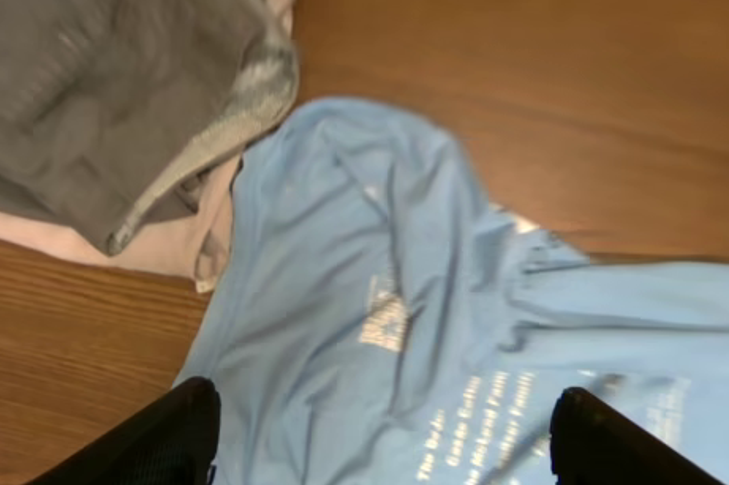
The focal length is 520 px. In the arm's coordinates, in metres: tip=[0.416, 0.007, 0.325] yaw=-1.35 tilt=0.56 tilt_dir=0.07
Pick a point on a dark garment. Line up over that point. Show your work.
Dark garment: pixel (90, 59)
Spot straight below the gripper: (350, 302)
Gap right in the image ≈ -0.177 m
Gap up in the image ≈ 0.165 m
Image right, in the arm's axes = (cos(yaw), sin(yaw)) = (cos(-1.35), sin(-1.35)) = (0.219, -0.976)
Image up, in the arm's axes = (-sin(yaw), cos(yaw)) = (0.976, 0.219)
Move = gap right · image right + gap up · image up = -0.177 · (0.219, -0.976) + 0.165 · (0.976, 0.219) = (0.122, 0.209) m
Target = tip + move = (0.416, 0.007) + (0.122, 0.209) = (0.538, 0.216) m
Length of the move = √(0.122² + 0.209²) = 0.242 m
Already lined up (within 0.02 m)? 0.242 ≥ 0.02, so no
